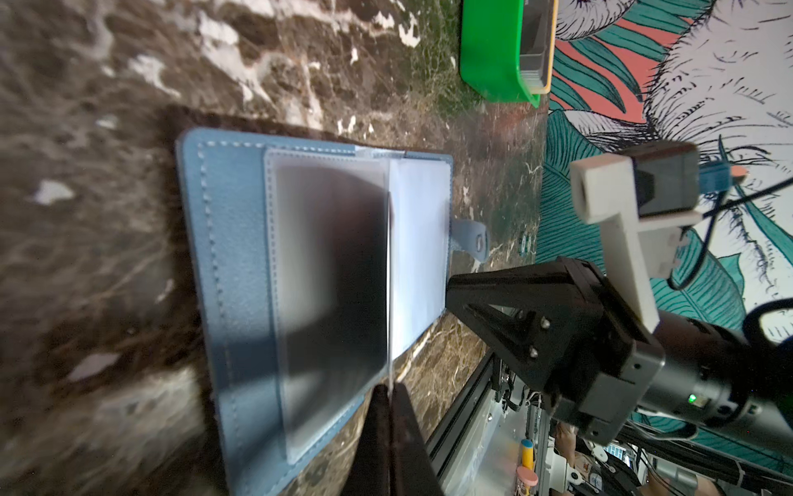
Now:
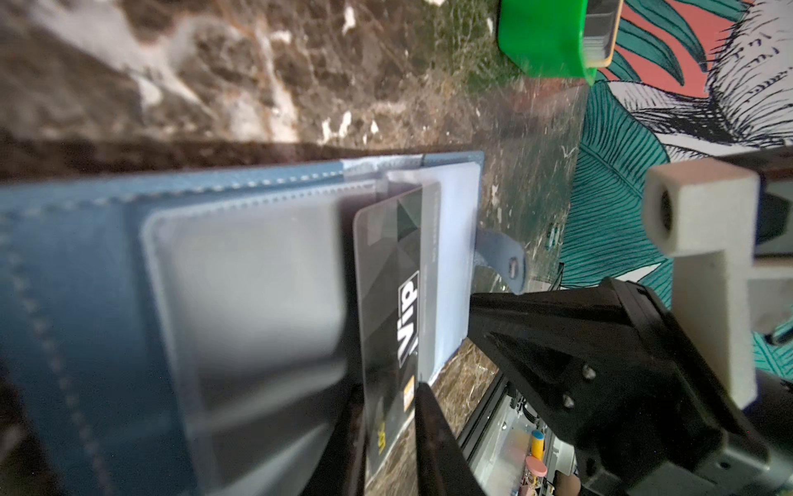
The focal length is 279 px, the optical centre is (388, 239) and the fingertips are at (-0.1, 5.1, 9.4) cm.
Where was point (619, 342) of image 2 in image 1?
[563, 295]
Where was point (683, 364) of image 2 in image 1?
[612, 307]
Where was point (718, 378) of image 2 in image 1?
[635, 312]
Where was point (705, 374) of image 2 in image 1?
[625, 311]
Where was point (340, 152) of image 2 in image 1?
[348, 142]
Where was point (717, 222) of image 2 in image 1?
[612, 193]
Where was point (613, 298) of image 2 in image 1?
[561, 267]
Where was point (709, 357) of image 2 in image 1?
[628, 299]
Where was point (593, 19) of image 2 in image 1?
[529, 58]
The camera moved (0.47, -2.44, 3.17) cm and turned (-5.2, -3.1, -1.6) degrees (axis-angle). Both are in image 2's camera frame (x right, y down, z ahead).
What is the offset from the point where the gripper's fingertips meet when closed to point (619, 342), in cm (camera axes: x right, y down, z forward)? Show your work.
Same point in image 1: (563, 295)
Lens distortion: small
With the camera's turn undone = (563, 295) rotated by (5.2, 3.1, 1.6) degrees = (581, 276)
Shift in y = 276 - 342 = -66 px
Pixels from centre = 276 - 239 = 37 px
Depth = (focal length · move down - pixels from centre · move ahead) / shift = (279 · (-2.44) - 37 · 3.17) / (-66) = (-680.76 - 117.29) / (-66) = -798.05 / (-66) = 12.1 cm
Right of the camera ≈ 10.1 cm
Down from the camera ≈ 4.2 cm
From the fingertips = (right, down, depth) - fingertips = (10.1, 4.2, 12.1) - (-0.1, 5.1, 9.4) = (10.2, -0.9, 2.7) cm
Would the fingertips close on that exact spot? no
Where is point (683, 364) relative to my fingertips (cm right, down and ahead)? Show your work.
Same point in image 1: (612, 307)
Lens distortion: small
With the camera's turn undone = (612, 307) rotated by (5.2, 3.1, 1.6) degrees = (632, 290)
Shift in y = 290 - 364 = -74 px
Pixels from centre = 290 - 239 = 51 px
Depth = (focal length · move down - pixels from centre · move ahead) / shift = (279 · (-2.44) - 51 · 3.17) / (-74) = (-680.76 - 161.67) / (-74) = -842.43 / (-74) = 11.4 cm
Right of the camera ≈ 12.1 cm
Down from the camera ≈ 4.8 cm
From the fingertips = (right, down, depth) - fingertips = (12.1, 4.8, 11.4) - (-0.1, 5.1, 9.4) = (12.2, -0.3, 2.0) cm
Would the fingertips close on that exact spot? no
